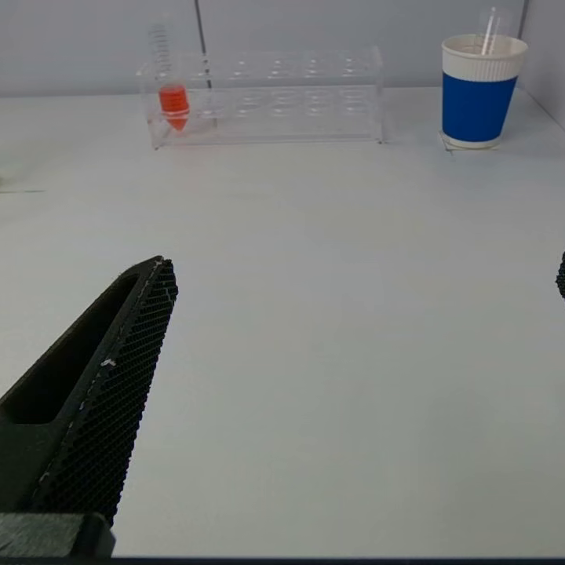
Would you mind estimating how wide the blue paper cup is?
Answer: ~2.5 inches
